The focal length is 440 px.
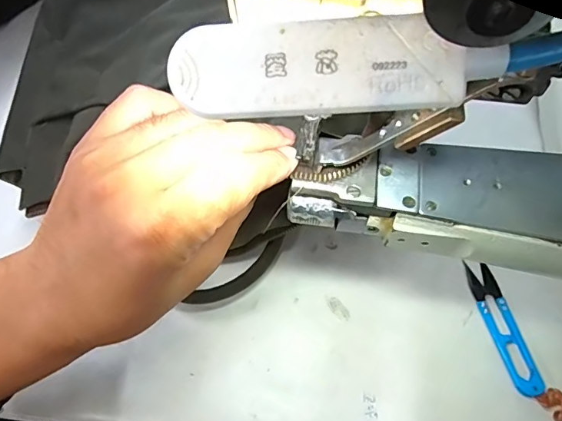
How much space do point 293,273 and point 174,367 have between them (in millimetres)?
111

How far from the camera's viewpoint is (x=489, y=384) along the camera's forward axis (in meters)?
0.307

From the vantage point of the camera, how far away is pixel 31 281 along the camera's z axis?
0.188 meters

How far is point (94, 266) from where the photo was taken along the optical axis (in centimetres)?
16.7

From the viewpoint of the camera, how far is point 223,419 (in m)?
0.299

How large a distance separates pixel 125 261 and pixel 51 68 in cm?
27.3

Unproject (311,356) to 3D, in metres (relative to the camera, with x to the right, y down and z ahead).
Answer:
(0.022, 0.106, 0.321)

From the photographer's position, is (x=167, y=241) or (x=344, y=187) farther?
(x=344, y=187)

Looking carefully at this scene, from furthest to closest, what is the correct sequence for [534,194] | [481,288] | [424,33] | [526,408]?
1. [481,288]
2. [526,408]
3. [534,194]
4. [424,33]

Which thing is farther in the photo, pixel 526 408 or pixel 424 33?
pixel 526 408

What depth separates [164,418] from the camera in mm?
301

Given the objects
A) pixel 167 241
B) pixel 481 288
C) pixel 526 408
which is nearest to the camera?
pixel 167 241

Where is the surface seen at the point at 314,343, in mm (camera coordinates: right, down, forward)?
(24, 97, 326)

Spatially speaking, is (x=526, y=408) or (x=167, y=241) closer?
(x=167, y=241)

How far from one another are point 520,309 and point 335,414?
0.161m

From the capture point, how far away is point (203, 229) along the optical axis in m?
0.172

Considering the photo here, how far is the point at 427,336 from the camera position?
32.6 cm

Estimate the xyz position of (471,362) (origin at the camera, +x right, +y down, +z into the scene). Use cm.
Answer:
(13.5, 10.8, 31.5)

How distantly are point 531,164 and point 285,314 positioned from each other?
0.193 metres

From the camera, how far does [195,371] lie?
1.030 feet

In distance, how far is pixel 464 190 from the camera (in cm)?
22.7

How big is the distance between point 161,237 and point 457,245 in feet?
0.506

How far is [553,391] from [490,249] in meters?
0.146
